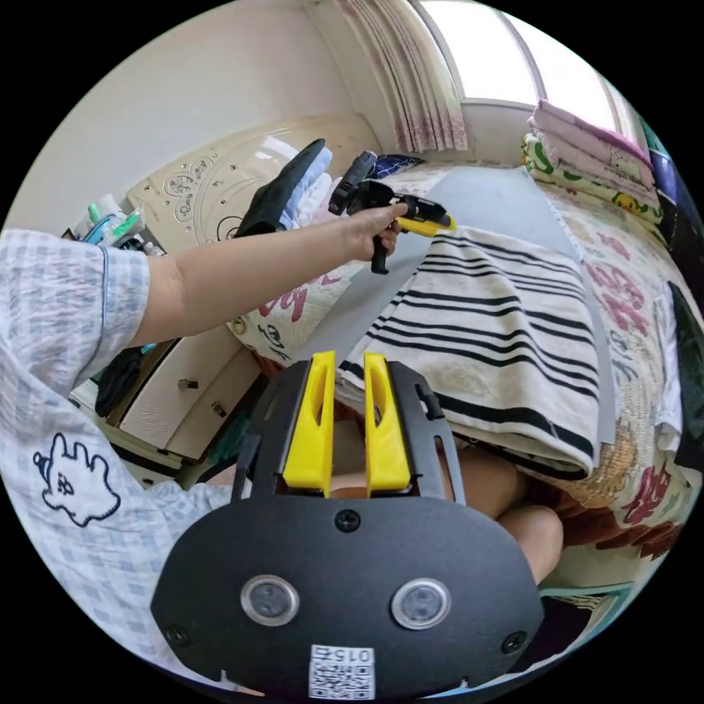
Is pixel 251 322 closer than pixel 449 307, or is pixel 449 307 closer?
pixel 449 307

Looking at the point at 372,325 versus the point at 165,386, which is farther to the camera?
the point at 165,386

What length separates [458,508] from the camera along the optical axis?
0.143 ft

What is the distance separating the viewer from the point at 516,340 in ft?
0.69

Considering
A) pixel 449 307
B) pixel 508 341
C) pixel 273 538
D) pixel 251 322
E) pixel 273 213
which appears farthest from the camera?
pixel 251 322

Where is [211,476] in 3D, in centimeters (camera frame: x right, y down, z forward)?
(-38.6, 34.0, 43.8)

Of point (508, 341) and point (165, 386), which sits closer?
point (508, 341)

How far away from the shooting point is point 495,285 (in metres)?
0.27

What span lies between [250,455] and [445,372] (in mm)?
220

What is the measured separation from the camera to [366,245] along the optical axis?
274 millimetres

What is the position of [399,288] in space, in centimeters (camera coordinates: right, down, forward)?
(7.8, -10.5, 33.6)

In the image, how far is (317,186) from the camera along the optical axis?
0.50 metres

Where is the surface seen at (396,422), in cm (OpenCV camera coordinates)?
(1.7, 2.6, 7.6)

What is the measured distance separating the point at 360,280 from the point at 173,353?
0.64 meters

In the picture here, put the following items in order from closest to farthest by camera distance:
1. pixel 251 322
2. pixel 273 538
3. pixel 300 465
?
1. pixel 273 538
2. pixel 300 465
3. pixel 251 322

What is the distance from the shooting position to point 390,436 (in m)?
0.07

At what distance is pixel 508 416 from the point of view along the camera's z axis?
0.568 ft

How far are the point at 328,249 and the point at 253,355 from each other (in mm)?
570

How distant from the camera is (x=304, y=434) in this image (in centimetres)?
7.1

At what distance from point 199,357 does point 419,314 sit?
70.5cm

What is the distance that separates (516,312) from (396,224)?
218mm

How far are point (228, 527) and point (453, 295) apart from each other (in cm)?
33.9

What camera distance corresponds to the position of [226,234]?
703mm
